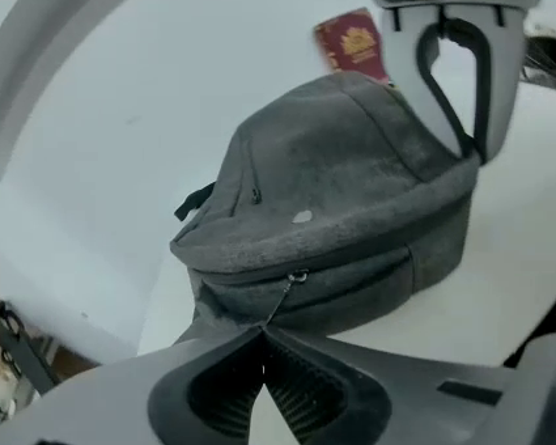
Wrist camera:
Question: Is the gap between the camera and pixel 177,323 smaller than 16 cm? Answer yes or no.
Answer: No.

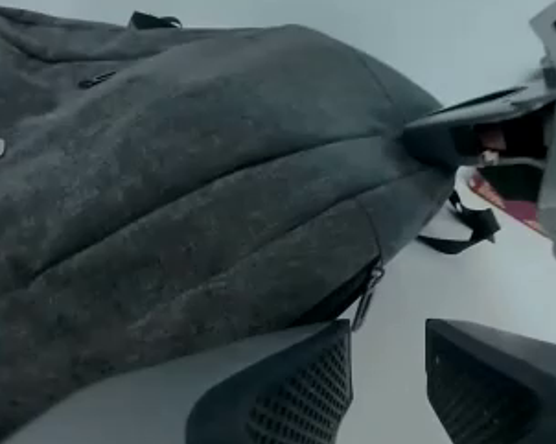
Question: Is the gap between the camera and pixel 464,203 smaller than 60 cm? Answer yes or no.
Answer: Yes.

